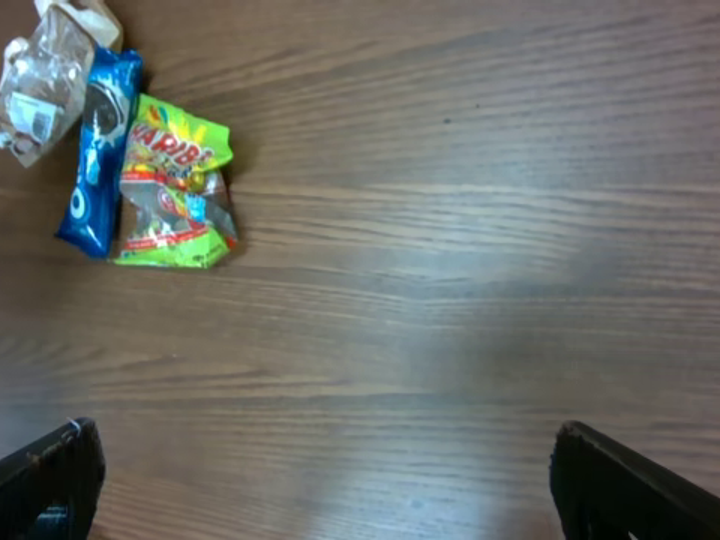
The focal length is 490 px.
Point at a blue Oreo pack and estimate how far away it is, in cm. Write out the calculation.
Position in the image: (86, 230)
Edges: (82, 249), (121, 53)
Apparent size = sqrt((121 - 82)**2 + (249 - 53)**2) = 200 px
Actual size ~ 18.6 cm
Distance from the camera = focal length * actual size / apparent size = 490 * 18.6 / 200 = 45.6 cm
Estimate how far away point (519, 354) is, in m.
0.368
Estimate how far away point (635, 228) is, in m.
0.344
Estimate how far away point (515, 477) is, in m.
0.370
